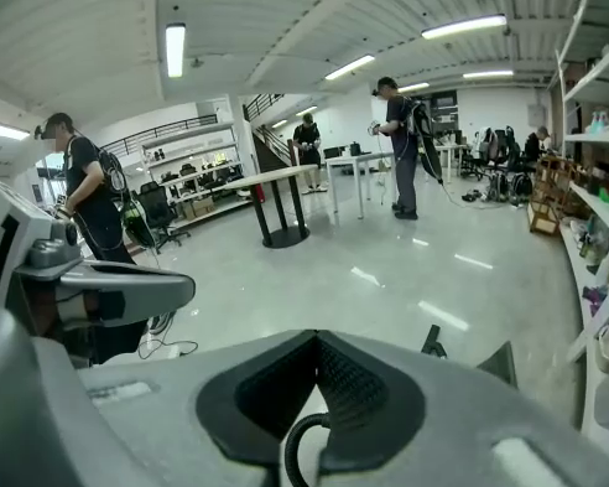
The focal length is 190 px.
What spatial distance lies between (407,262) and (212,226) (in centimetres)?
319.4

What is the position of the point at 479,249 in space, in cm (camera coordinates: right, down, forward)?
(146.3, 6.3, 120.3)

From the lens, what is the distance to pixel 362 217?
222.9cm

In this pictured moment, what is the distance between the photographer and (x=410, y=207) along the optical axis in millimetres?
1919

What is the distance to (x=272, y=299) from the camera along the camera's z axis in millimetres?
1286

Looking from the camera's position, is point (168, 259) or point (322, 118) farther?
point (322, 118)

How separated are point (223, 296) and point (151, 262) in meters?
1.873

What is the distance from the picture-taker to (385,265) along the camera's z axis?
1349mm

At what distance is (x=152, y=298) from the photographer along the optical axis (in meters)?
0.122

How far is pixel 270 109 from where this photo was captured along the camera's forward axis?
5086mm

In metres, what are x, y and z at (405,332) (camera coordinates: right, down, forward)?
(0.506, 0.460, 0.829)

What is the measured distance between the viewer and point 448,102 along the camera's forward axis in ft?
11.879

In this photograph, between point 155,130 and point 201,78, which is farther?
point 155,130

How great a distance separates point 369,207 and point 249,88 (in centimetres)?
372.5

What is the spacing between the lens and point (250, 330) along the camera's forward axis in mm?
1070

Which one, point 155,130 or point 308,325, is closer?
point 308,325

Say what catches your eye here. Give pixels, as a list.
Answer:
- hose [292,452]

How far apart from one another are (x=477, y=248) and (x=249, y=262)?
209.0 centimetres
